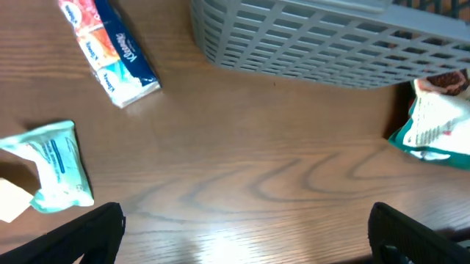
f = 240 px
### Suppose a detector swapped the horizontal pixel positions of the plastic packet at (125,74) and the small teal soft packet at (46,146), with x growing rightward. Would the x-value it gives the plastic packet at (125,74) be too large or too small?
too small

### The plastic packet at (125,74) is not as close as the small teal soft packet at (46,146) to which side edge of the photo, left or right?
left

